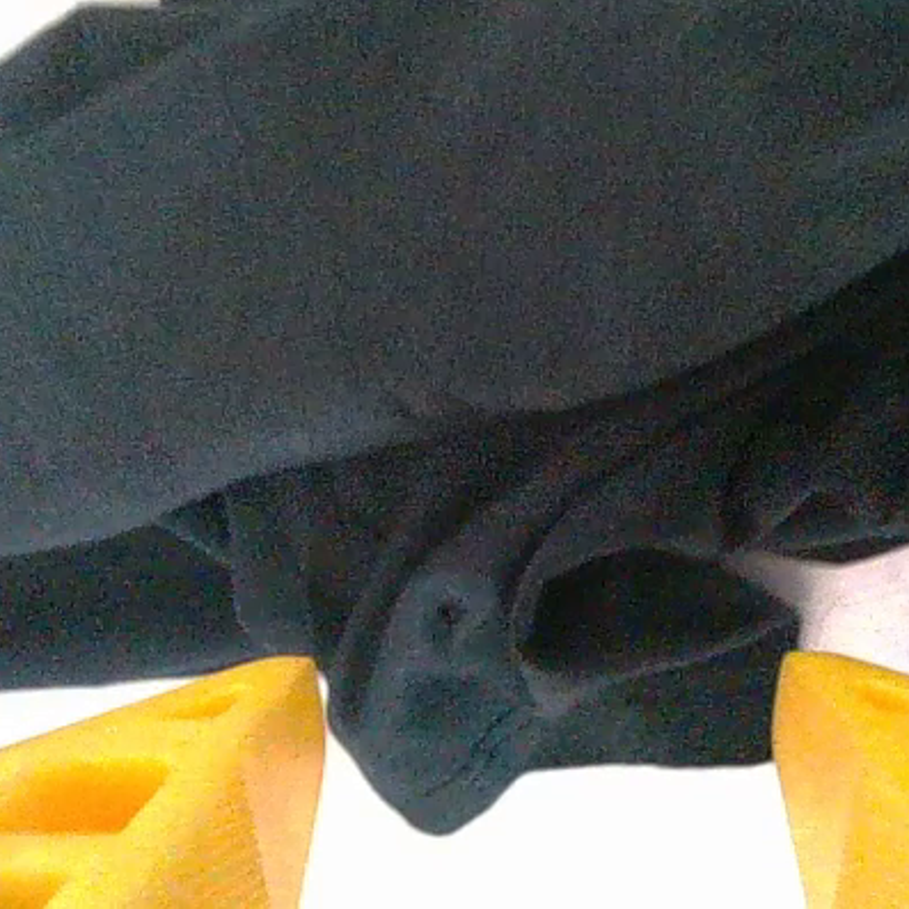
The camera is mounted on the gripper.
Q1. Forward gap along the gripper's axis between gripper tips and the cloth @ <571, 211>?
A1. 5.5 cm

